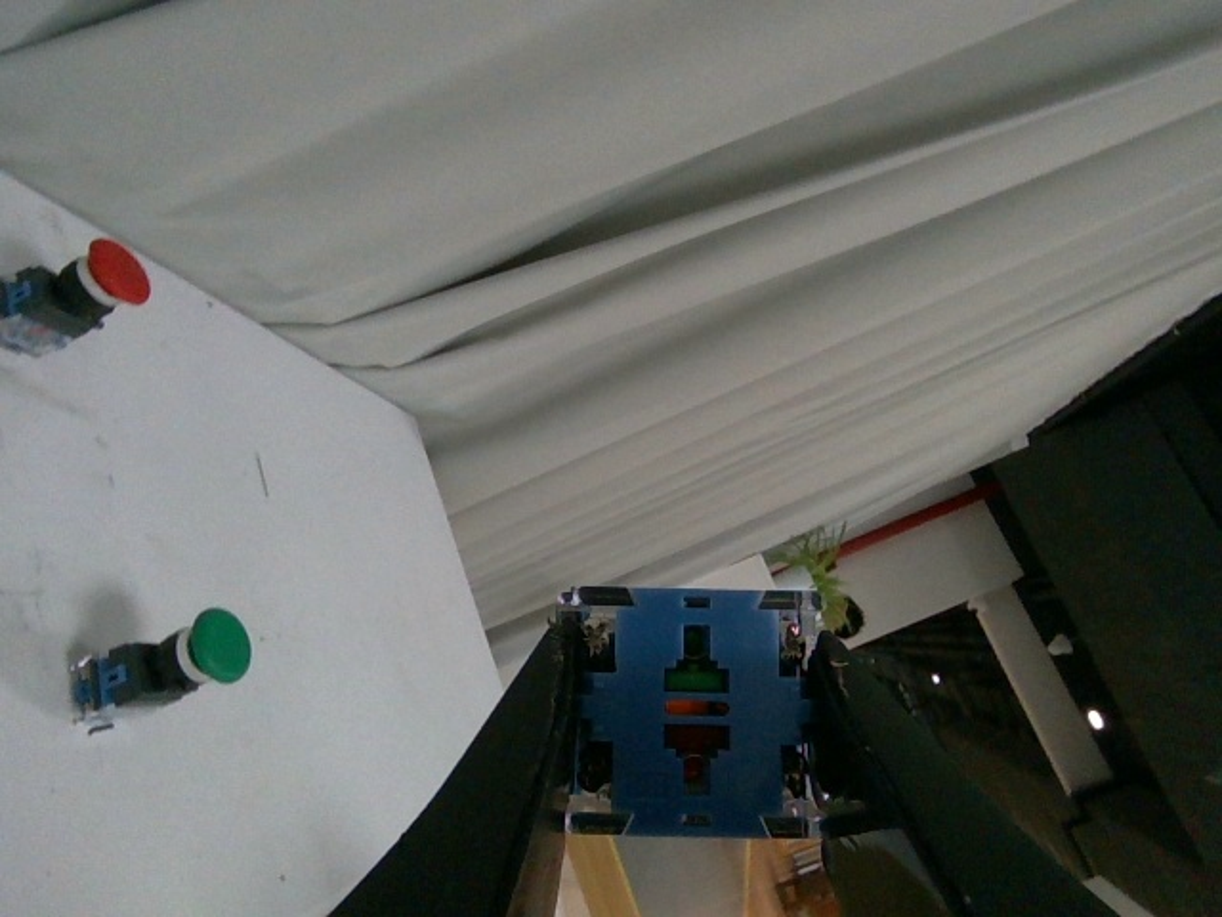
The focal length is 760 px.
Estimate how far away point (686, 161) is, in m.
0.635
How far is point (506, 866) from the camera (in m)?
0.062
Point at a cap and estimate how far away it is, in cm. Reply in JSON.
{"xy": [117, 272], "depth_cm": 41.4}
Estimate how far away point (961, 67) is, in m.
0.630
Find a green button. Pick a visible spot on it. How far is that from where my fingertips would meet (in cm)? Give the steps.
Where the fingertips would meet: at (678, 630), depth ≈ 10.2 cm
Green button: at (218, 640), depth ≈ 37.0 cm
Ahead = object depth - fingertip depth = 37.0 - 10.2 = 26.8 cm
Right of the fingertips ≈ -20.1 cm
Down from the fingertips ≈ 6.2 cm
Total distance = √(ahead² + right² + down²) = √(26.8² + (-20.1)² + 6.2²) = 34.1 cm
